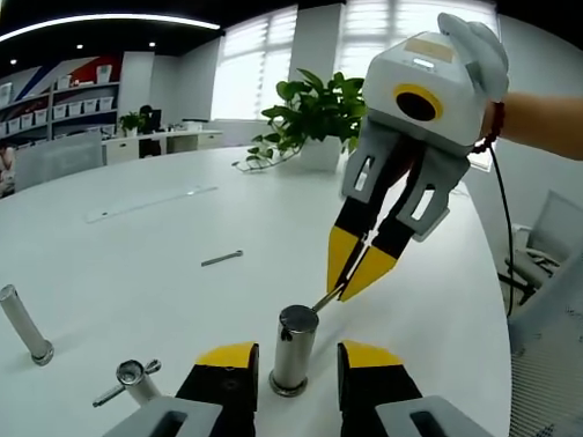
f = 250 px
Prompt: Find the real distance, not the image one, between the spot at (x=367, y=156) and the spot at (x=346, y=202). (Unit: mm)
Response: 36 mm.

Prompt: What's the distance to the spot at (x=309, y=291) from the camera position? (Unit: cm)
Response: 23.0 cm.

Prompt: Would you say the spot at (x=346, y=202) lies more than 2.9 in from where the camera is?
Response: Yes.

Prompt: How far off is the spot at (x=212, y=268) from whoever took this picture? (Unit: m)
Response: 0.246 m.

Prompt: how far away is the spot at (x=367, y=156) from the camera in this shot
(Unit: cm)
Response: 15.9 cm.

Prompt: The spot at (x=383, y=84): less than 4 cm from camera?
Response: No.

